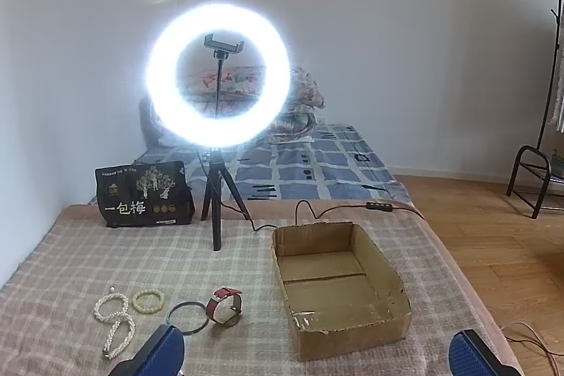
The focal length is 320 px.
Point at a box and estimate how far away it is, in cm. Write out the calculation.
Position in the image: (344, 295)
Edges: (283, 296), (395, 272)
Apparent size = √((395 − 283)² + (296 − 272)²) = 115 px
Actual size ≈ 18.8 cm
Depth = focal length × actual size ÷ apparent size = 320 × 18.8 ÷ 115 = 52.3 cm
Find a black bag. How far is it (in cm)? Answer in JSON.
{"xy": [138, 194], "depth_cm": 66.3}
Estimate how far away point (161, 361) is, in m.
0.088
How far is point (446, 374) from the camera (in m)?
0.399
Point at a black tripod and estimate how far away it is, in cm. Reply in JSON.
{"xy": [222, 51], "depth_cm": 48.5}
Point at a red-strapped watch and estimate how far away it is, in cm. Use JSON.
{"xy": [222, 293], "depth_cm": 45.3}
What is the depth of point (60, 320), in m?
0.415
